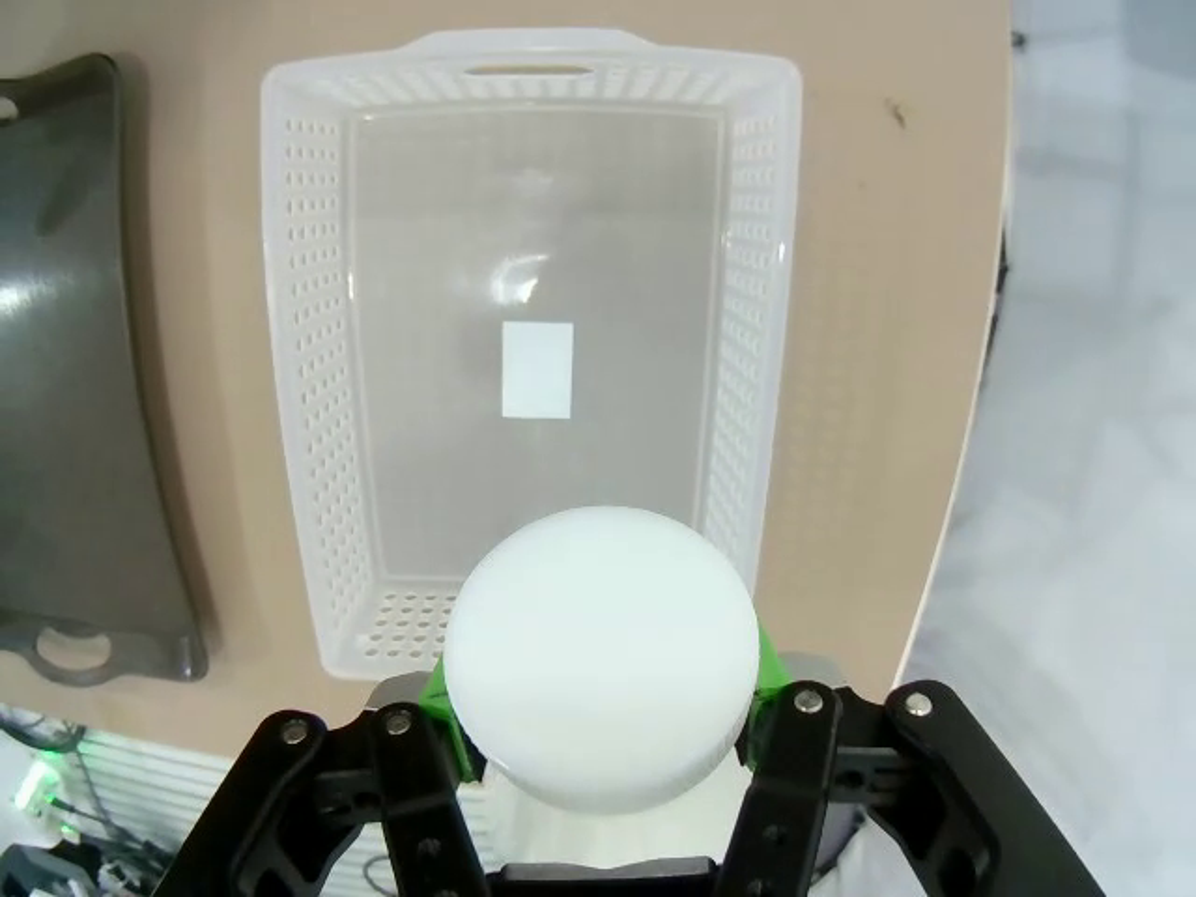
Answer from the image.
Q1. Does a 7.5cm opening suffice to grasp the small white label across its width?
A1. Yep.

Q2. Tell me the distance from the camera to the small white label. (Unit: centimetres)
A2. Approximately 34.0cm.

